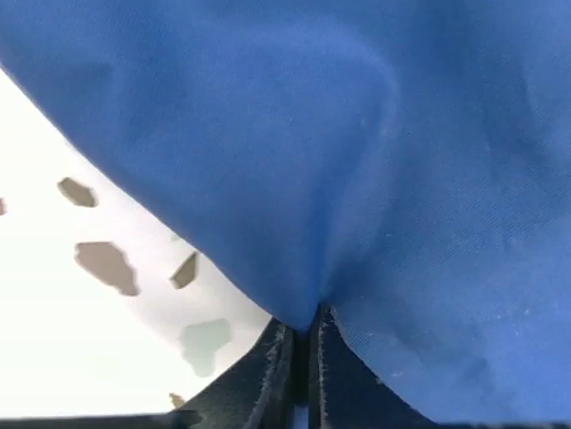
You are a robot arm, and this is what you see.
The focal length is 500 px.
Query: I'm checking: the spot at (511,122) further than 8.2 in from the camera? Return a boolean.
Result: False
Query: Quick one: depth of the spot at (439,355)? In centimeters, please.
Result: I'd say 14.8 cm.
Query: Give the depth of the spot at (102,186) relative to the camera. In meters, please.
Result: The camera is 0.138 m from the spot at (102,186).
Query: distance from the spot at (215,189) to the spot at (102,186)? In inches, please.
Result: I'd say 1.2 in.
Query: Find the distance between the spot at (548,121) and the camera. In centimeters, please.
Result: Roughly 12.3 cm.
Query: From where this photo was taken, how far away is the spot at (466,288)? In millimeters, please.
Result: Looks like 140 mm.
